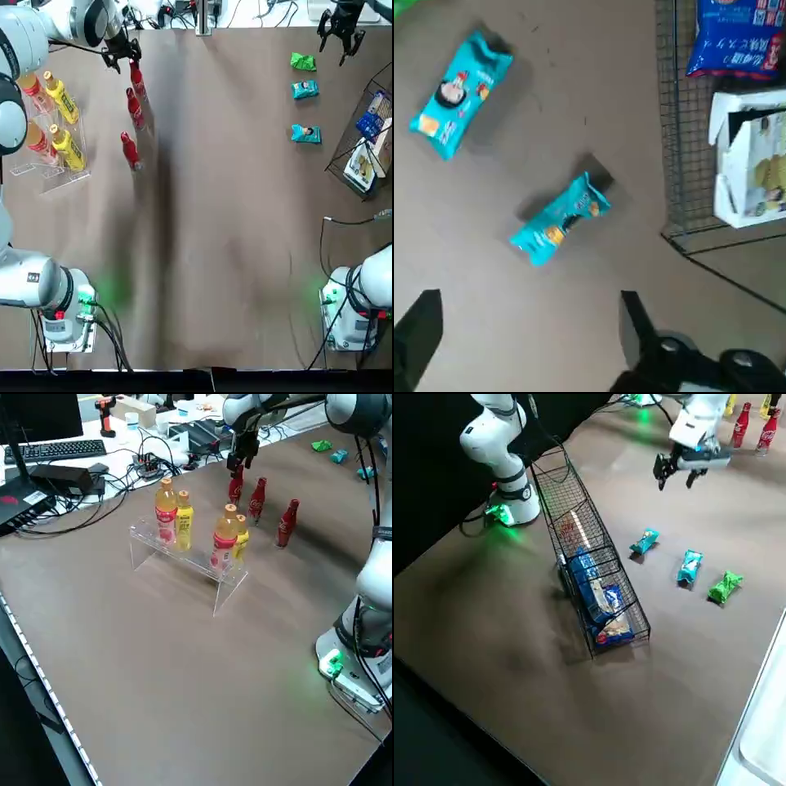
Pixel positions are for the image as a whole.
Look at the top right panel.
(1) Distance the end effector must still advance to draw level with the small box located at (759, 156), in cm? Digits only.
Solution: 24.3
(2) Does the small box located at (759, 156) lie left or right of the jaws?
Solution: right
